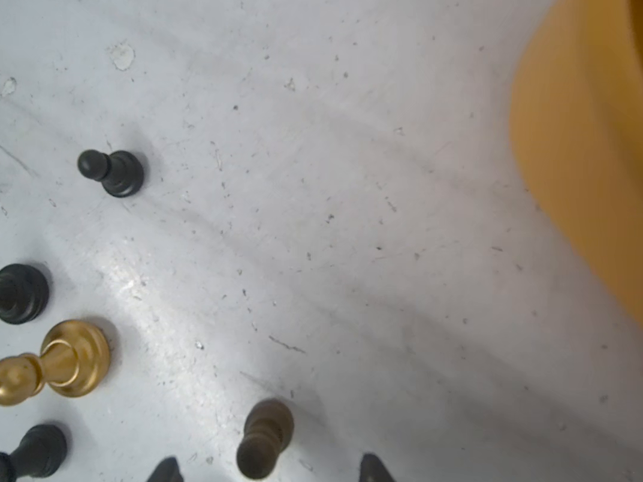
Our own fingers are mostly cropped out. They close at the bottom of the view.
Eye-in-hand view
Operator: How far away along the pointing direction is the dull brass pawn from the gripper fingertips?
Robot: 1.6 cm
